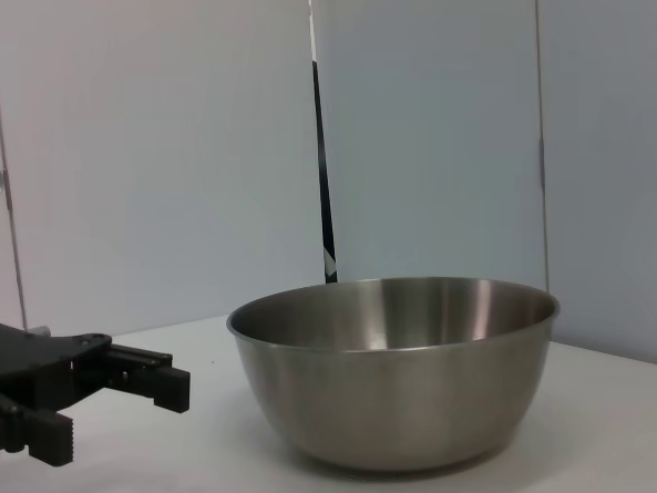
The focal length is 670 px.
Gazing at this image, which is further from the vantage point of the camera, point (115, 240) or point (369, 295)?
point (115, 240)

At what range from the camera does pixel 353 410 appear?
39.3cm

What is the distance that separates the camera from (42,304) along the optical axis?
2.780 feet

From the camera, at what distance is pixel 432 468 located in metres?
0.42

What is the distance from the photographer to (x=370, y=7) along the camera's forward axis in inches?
33.04

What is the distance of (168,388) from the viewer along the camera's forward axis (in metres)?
0.38

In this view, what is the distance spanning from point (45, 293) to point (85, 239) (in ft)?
0.26

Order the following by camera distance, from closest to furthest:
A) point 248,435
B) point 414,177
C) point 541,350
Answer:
point 541,350 < point 248,435 < point 414,177

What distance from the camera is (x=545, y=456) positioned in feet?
1.43

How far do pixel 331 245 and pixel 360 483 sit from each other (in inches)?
24.46

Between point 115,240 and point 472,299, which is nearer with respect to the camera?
point 472,299

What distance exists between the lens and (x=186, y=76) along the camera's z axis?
2.944ft

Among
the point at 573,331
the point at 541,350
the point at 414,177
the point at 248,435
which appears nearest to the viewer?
the point at 541,350

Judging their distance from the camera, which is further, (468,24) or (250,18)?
(250,18)

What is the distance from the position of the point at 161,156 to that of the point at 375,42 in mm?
315

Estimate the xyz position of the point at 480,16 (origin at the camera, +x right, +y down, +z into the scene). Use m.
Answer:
(0.156, -0.237, 0.690)

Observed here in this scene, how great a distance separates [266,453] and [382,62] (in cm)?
52.7

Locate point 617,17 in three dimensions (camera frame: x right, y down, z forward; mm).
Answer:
(242, -192, 560)

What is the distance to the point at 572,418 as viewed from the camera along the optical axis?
1.627 feet

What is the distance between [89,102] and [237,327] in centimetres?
49.4

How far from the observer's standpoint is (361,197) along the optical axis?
931mm

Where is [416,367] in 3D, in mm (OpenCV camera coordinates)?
(49, 68, 376)

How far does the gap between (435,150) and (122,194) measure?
40.5 cm
